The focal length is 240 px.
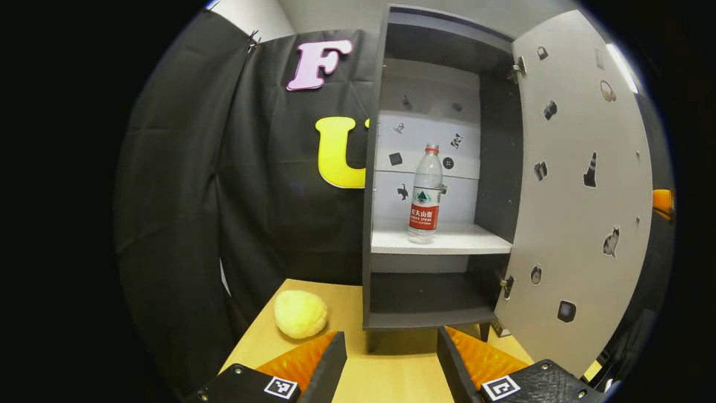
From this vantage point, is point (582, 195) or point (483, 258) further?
point (483, 258)

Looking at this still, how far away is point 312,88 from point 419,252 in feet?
2.933

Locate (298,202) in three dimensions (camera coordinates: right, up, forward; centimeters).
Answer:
(-24.0, -0.3, 93.0)

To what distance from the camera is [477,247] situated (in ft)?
1.395

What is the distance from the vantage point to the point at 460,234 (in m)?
0.536

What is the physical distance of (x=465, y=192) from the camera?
68.4 cm

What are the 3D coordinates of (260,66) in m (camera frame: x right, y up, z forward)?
(-0.533, 0.795, 0.950)

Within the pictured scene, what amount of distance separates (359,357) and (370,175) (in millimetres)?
497

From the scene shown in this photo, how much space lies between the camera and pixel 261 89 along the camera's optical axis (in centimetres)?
92.6

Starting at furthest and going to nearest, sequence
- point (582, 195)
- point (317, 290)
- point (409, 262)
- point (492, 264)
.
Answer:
point (317, 290), point (409, 262), point (492, 264), point (582, 195)

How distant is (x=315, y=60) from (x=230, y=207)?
34.22 inches

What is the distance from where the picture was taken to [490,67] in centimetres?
52.9

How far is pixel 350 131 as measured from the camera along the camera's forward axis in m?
0.885

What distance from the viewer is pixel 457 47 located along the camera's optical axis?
1.516ft

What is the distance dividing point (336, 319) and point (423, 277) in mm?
320

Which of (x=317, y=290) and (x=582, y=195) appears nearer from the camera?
(x=582, y=195)

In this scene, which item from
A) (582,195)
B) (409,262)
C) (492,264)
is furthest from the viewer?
(409,262)

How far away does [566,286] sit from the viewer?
0.230 m

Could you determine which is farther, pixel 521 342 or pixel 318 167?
pixel 318 167

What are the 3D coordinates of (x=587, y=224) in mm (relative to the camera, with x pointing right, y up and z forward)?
(320, -29, 211)

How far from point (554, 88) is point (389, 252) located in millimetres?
492

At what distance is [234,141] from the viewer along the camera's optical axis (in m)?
0.942

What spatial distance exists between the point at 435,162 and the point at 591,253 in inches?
13.36
